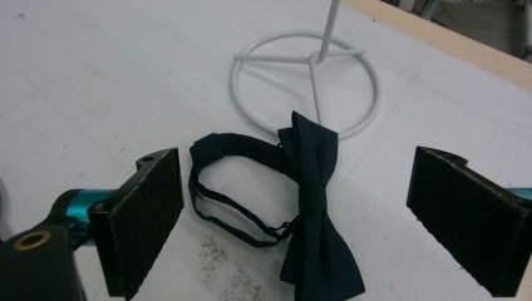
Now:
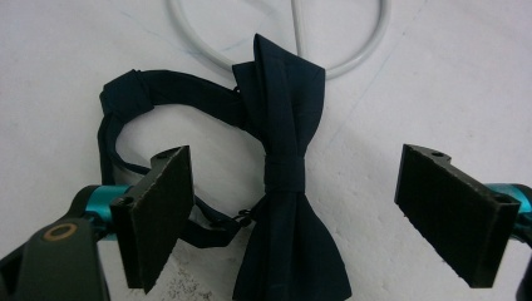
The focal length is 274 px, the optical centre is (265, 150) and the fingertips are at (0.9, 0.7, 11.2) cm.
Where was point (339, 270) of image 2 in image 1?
[354, 270]
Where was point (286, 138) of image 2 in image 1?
[313, 175]
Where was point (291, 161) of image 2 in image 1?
[317, 189]
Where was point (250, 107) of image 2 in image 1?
[289, 155]
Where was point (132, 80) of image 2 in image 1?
[212, 139]
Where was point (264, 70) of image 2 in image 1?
[298, 133]
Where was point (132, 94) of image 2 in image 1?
[211, 147]
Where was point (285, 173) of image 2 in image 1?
[313, 198]
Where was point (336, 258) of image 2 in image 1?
[352, 261]
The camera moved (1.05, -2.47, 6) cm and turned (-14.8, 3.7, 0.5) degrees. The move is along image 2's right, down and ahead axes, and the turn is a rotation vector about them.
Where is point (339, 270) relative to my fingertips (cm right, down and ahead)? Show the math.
In image 1: (354, 270)
Lens distortion: small
Without the rotation = (354, 270) rotated by (14.8, -3.7, -0.5) degrees = (330, 191)
Shift in y = 191 − 270 = -79 px
Pixels from centre = 191 − 150 = 41 px
Depth = (focal length × move down − pixels from centre × move ahead) ÷ shift = (274 × (-2.47) − 41 × 6) ÷ (-79) = (-676.78 − 246) ÷ (-79) = -922.78 ÷ (-79) = 11.7 cm
Right of the camera = (x − centre x) × depth ÷ focal length = (339 − 265) × 11.7 ÷ 274 = 3.2 cm
Down from the camera = (y − centre y) × depth ÷ focal length = (270 − 150) × 11.7 ÷ 274 = 5.1 cm
From the fingertips = (right, down, depth) − fingertips = (3.2, 5.1, 11.7) − (0.9, 0.7, 11.2) = (2.3, 4.4, 0.5) cm
Would the fingertips close on that exact spot? no
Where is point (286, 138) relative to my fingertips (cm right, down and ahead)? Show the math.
In image 1: (313, 175)
Lens distortion: small
Without the rotation = (313, 175) rotated by (14.8, -3.7, -0.5) degrees = (295, 103)
Shift in y = 103 − 138 = -35 px
Pixels from centre = 103 − 150 = -47 px
Depth = (focal length × move down − pixels from centre × move ahead) ÷ shift = (274 × (-2.47) − (-47) × 6) ÷ (-35) = (-676.78 − (-282)) ÷ (-35) = -394.78 ÷ (-35) = 11.3 cm
Right of the camera = (x − centre x) × depth ÷ focal length = (286 − 265) × 11.3 ÷ 274 = 0.9 cm
Down from the camera = (y − centre y) × depth ÷ focal length = (138 − 150) × 11.3 ÷ 274 = -0.5 cm
From the fingertips = (right, down, depth) − fingertips = (0.9, -0.5, 11.3) − (0.9, 0.7, 11.2) = (0.0, -1.2, 0.1) cm
Would the fingertips close on that exact spot? maybe
